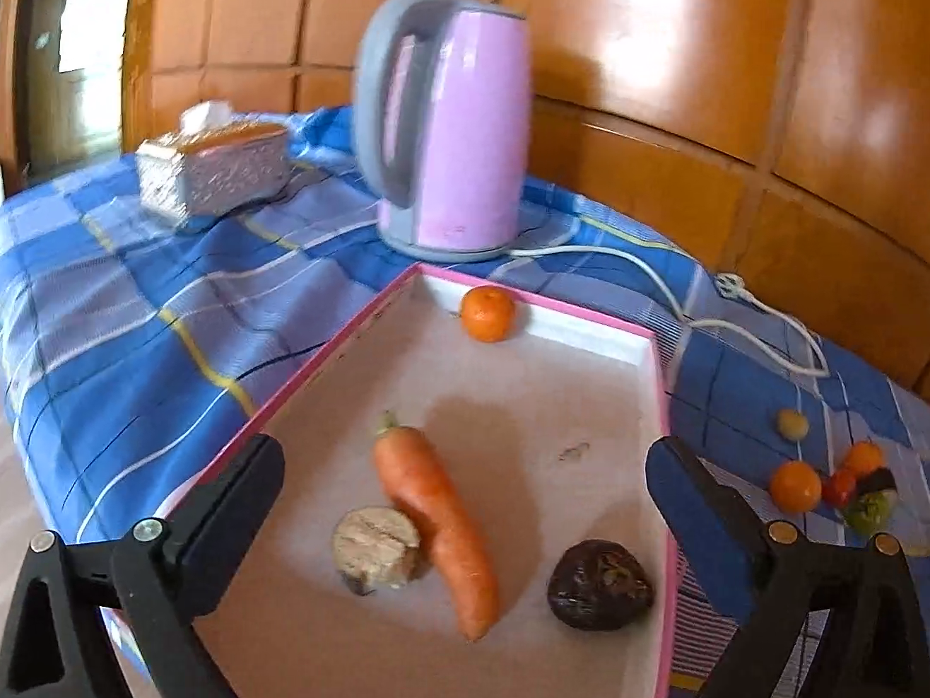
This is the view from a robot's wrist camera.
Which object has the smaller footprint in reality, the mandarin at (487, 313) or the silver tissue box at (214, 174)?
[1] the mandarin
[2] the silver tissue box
1
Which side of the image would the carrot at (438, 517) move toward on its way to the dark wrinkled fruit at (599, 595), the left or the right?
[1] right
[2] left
1
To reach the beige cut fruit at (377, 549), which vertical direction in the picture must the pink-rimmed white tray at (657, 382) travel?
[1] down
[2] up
1
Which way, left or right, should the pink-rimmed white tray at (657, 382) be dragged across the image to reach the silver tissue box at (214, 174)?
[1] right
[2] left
2
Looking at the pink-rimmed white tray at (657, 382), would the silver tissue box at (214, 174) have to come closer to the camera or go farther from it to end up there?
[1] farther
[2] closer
2
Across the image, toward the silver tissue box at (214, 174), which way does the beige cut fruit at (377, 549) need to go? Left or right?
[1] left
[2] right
1
